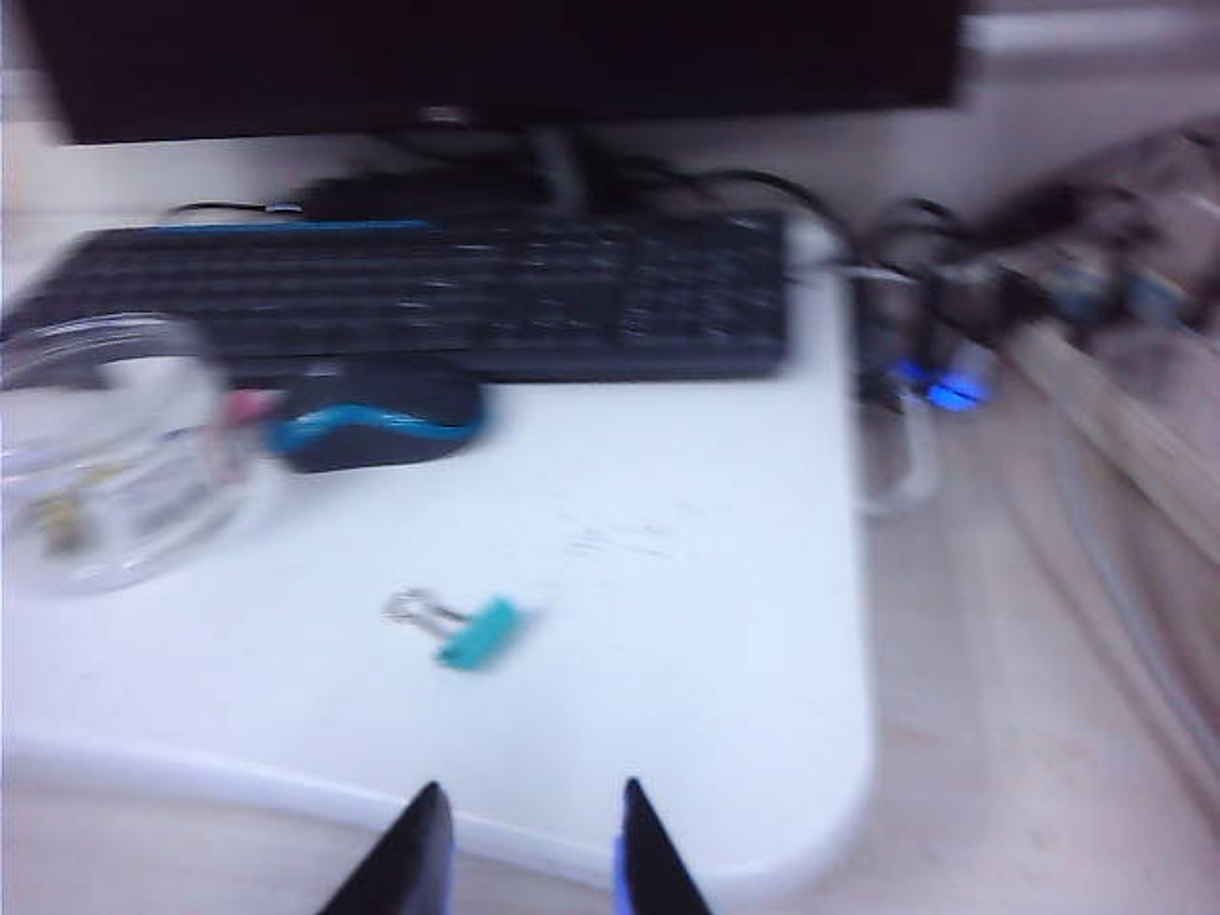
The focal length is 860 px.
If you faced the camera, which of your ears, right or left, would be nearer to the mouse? right
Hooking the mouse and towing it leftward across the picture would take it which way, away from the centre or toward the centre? away from the centre
